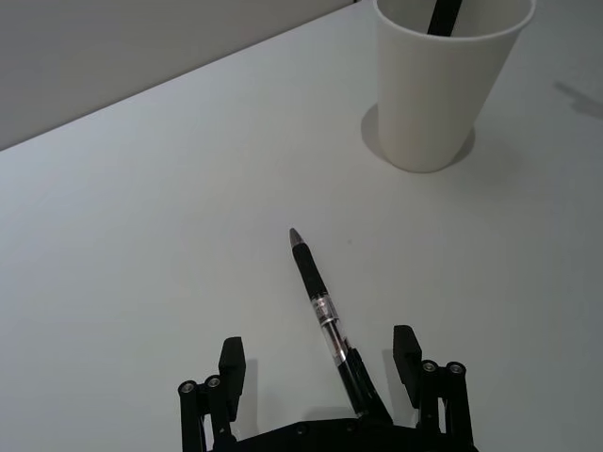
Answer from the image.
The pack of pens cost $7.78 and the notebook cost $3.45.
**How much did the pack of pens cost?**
$7.78

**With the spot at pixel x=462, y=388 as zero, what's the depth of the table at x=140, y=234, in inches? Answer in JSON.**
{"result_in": 5.3}

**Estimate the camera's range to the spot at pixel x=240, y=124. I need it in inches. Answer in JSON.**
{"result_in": 14.0}

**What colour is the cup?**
White or off-white

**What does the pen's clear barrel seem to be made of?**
Clear plastic

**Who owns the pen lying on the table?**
The photo doesn't show who owns the pen, so I can't tell.

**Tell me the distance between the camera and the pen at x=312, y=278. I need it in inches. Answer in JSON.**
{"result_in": 9.9}

